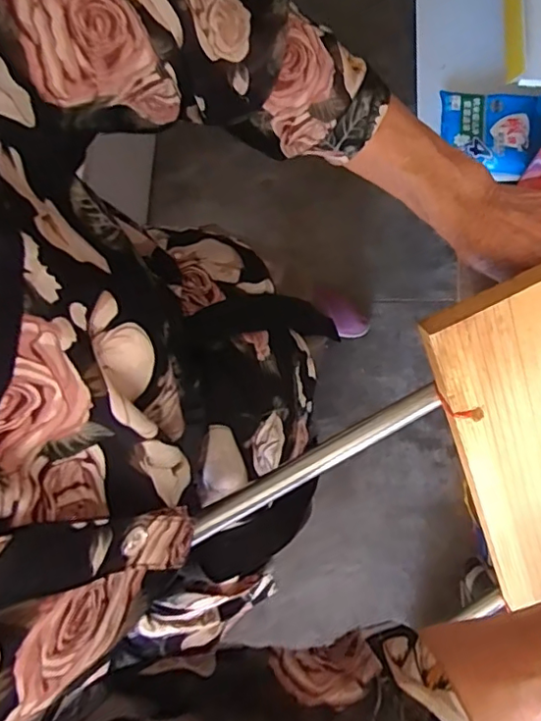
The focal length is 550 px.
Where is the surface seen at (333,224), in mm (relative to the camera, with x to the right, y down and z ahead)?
(164, -354, 1314)

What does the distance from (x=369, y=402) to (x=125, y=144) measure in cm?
83.1

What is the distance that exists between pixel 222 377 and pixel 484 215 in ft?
0.670

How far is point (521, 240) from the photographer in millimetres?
325

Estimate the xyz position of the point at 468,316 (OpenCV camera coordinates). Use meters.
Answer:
(0.115, -0.028, 0.296)

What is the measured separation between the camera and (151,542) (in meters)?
0.284

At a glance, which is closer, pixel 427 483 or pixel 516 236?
pixel 516 236

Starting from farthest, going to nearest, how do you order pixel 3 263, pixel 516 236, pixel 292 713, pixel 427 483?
pixel 427 483 > pixel 516 236 > pixel 292 713 > pixel 3 263

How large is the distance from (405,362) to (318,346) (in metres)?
0.202

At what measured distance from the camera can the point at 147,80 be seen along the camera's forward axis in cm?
26.1

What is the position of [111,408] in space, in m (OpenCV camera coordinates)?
(-0.058, 0.014, 0.234)

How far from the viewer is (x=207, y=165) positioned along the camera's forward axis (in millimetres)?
1332

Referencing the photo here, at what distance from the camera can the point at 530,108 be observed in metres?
1.090

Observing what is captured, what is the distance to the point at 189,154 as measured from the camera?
1320 millimetres

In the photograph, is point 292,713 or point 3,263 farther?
point 292,713

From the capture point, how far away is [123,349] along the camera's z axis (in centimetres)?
24.8

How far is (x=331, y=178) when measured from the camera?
1.293 metres

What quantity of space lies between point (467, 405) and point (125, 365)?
0.199 metres

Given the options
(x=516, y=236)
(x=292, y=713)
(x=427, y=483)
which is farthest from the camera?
(x=427, y=483)

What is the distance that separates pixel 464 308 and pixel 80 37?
23.2 cm

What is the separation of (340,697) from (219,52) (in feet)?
1.039

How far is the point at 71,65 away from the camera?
23.1cm
